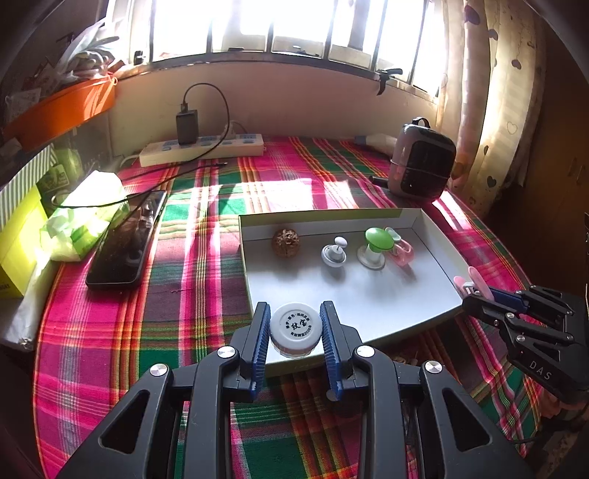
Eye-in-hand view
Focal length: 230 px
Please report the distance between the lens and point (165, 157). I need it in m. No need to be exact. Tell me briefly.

Depth: 0.36 meters.

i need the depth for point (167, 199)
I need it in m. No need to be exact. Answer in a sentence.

The camera is 0.28 meters from point (167, 199).

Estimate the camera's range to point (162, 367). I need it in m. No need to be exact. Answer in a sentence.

I'd say 0.06 meters.

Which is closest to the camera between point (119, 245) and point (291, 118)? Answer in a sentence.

Point (119, 245) is nearer.

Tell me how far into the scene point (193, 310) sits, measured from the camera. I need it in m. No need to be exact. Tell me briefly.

Roughly 0.18 meters.

